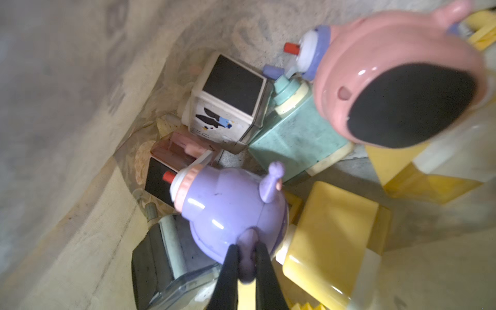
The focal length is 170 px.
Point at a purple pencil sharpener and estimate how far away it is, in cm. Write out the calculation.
Position in the image: (233, 206)
Opposite edges: (192, 163), (281, 241)
Span in pixels = √((281 − 192)² + (241 − 163)²) = 118 px
Real span ≈ 7.2 cm
Depth = focal length × real span / span in pixels = 170 × 7.2 / 118 = 10.4 cm
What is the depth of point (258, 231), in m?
0.097
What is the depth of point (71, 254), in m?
0.099
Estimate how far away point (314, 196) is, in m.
0.156
